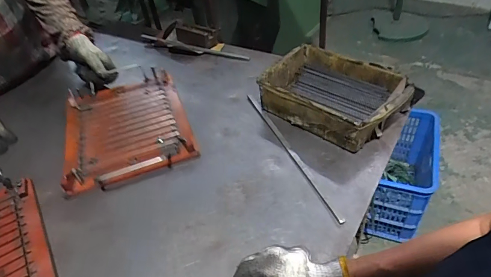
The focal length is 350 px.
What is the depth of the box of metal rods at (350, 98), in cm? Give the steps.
Opposite edges: (258, 76), (382, 134)
True size ≈ 27.1 cm
Size in pixels = √((382 − 258)² + (134 − 76)²) = 137 px
Distance = focal length × true size ÷ size in pixels = 350 × 27.1 ÷ 137 = 69.2 cm
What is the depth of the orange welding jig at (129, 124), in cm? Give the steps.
Opposite edges: (60, 181), (196, 142)
True size ≈ 29.6 cm
Size in pixels = √((196 − 60)² + (181 − 142)²) = 141 px
Distance = focal length × true size ÷ size in pixels = 350 × 29.6 ÷ 141 = 73.5 cm
